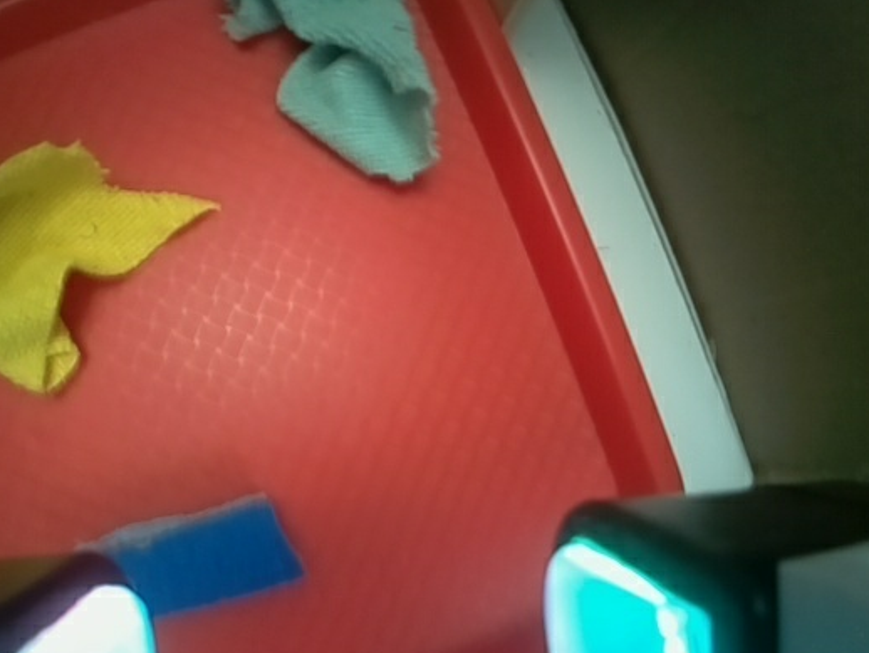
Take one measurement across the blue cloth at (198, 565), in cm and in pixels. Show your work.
True size ≈ 3.0 cm
Opposite edges: (186, 515), (208, 605)
Apparent size = √((208 - 186)² + (605 - 515)²) = 93 px
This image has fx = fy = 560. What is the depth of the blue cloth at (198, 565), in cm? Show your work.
Depth = focal length · true size / apparent size = 560 · 3.0 / 93 = 18.1 cm
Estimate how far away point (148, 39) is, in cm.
19.0
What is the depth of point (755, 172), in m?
0.172
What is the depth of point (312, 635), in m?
0.194
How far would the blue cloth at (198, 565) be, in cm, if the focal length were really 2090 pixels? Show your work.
Depth = focal length · true size / apparent size = 2090 · 3.0 / 93 = 67.4 cm
